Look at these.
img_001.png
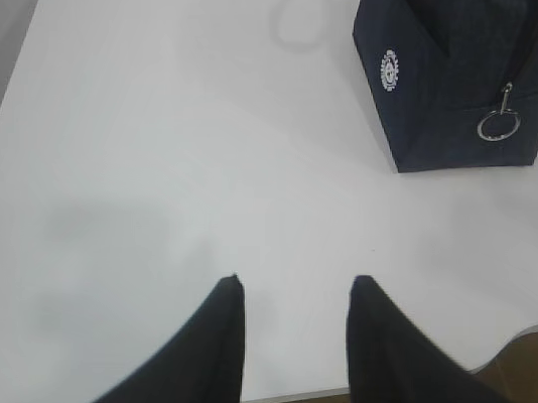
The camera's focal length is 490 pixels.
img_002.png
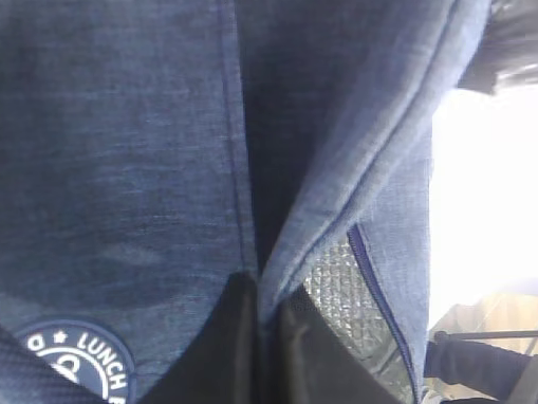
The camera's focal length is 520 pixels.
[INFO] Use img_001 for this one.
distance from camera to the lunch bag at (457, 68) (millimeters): 347
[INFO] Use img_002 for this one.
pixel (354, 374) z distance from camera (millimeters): 79
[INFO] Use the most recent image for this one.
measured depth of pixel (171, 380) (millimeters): 77
